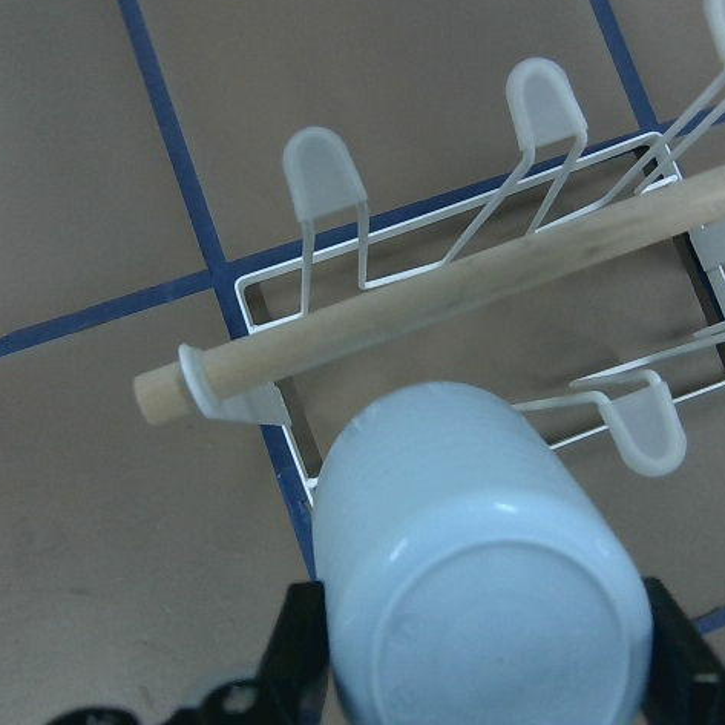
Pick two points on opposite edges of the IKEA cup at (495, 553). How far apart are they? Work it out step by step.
Physical size: about 6.6 cm
Endpoints: (314, 553), (627, 553)
Size in the image = 627 - 314 = 313 px
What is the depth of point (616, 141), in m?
0.367
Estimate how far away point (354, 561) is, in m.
0.134
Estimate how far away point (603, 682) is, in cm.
13.1
